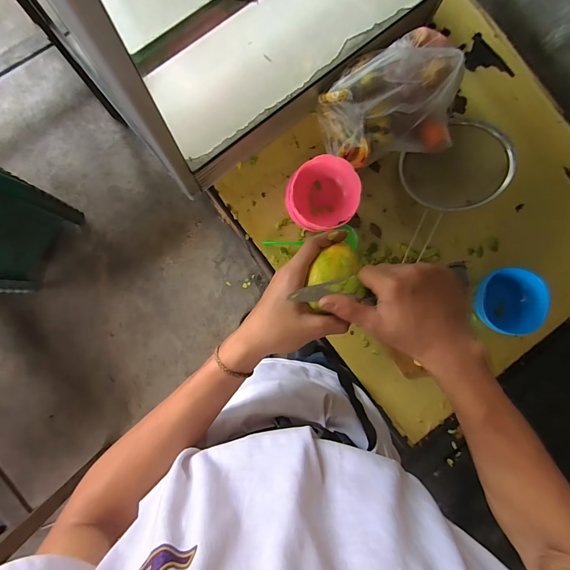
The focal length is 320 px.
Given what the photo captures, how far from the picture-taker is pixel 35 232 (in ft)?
4.014

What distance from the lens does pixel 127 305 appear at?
1.434 m

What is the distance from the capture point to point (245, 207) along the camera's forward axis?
700 mm

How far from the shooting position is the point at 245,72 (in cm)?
64.8

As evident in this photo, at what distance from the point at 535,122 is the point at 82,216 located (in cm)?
174.3

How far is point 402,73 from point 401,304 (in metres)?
0.577

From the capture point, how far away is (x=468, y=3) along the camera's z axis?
82.5cm

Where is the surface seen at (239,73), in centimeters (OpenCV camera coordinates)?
(-9.2, -43.0, 64.7)

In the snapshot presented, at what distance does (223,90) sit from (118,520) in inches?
27.60

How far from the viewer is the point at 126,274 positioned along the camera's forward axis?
1.487 meters

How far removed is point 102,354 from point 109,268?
39.4 cm

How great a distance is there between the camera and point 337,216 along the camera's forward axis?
0.649 metres

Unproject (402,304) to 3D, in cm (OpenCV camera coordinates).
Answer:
(10.6, 1.8, 28.8)

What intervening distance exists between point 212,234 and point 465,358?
138.8 centimetres

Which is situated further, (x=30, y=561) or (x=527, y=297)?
(x=527, y=297)

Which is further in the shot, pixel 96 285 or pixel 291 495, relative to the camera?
pixel 96 285

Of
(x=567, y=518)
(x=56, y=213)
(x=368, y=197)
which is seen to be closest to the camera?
(x=567, y=518)

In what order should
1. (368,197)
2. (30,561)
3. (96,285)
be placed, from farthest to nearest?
(96,285), (368,197), (30,561)

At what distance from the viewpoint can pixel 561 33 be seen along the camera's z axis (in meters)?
0.770

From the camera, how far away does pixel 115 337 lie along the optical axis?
4.685 ft

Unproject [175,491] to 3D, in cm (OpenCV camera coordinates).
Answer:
(-8.1, 15.3, 23.6)

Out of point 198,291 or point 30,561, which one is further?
point 198,291

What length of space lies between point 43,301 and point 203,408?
5.029 ft
